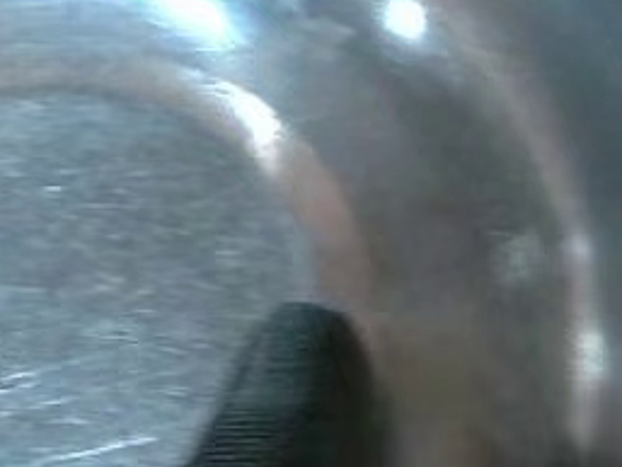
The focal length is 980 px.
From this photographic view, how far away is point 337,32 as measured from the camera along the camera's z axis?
0.13 metres

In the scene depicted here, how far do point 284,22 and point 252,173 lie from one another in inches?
0.86

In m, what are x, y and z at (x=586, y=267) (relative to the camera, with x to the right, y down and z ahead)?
(0.030, 0.004, 0.103)

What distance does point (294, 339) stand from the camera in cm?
9.6

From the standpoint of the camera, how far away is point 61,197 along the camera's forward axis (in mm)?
133

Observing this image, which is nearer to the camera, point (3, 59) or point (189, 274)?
point (189, 274)

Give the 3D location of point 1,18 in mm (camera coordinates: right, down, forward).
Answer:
(-44, -31, 149)

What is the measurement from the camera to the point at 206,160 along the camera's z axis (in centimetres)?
13.2

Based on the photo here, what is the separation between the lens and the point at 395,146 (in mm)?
125

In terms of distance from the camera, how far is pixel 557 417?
99mm

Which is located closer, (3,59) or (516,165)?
(516,165)

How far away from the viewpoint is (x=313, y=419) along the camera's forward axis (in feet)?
0.27

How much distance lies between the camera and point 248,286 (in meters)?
0.12

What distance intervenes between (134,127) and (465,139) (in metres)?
0.05

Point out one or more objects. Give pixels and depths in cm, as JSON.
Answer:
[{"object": "dish", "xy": [15, 272], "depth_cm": 12.8}]

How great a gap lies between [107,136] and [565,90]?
6.2 centimetres

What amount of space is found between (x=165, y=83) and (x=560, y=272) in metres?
0.06
